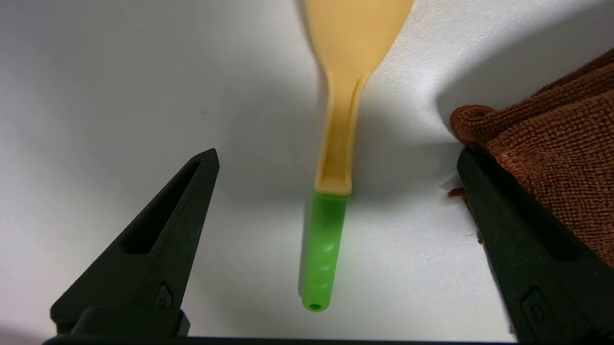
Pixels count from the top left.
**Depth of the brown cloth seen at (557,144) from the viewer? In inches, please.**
Its depth is about 4 inches.

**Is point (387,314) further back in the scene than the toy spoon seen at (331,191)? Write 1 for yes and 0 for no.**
1

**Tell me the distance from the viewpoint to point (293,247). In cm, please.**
The camera is 15 centimetres from point (293,247).

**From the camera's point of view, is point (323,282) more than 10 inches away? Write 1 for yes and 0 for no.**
0

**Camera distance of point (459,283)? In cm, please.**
The camera is 15 centimetres from point (459,283).

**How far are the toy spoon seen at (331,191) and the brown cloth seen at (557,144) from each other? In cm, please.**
That's roughly 7 centimetres.

